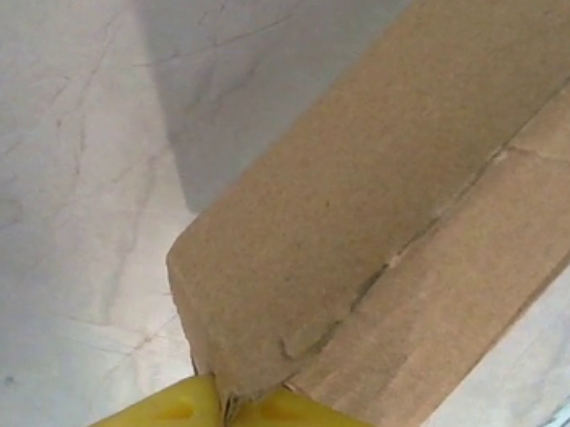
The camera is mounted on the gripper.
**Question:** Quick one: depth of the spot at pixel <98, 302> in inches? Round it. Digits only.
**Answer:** 9

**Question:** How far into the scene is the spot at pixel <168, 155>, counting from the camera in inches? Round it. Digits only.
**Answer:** 9

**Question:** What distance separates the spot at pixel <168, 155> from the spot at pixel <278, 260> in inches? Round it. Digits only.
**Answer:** 6

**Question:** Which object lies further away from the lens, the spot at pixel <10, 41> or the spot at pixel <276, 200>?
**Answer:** spot at pixel <10, 41>

